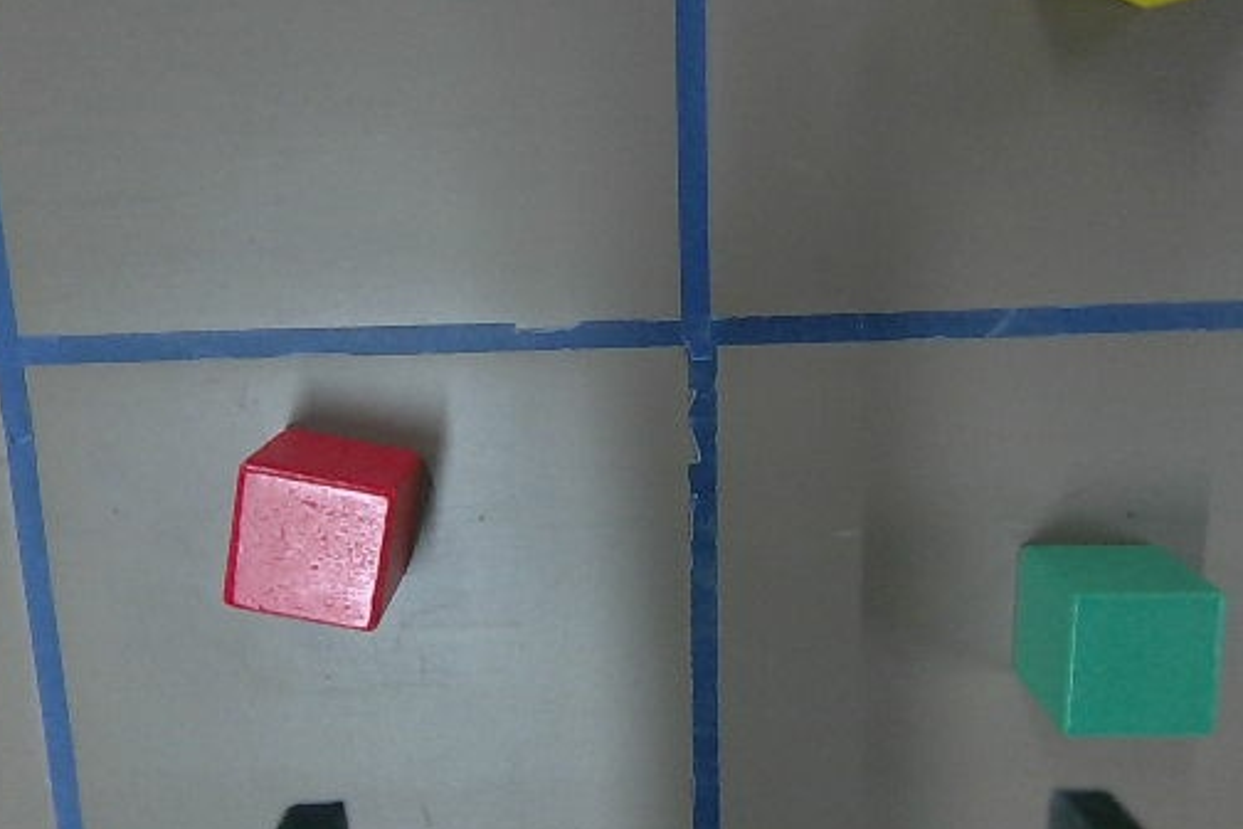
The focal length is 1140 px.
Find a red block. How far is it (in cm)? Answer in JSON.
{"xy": [329, 504], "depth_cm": 35.4}
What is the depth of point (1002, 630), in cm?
41.4
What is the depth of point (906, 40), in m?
0.37
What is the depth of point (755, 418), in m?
0.40
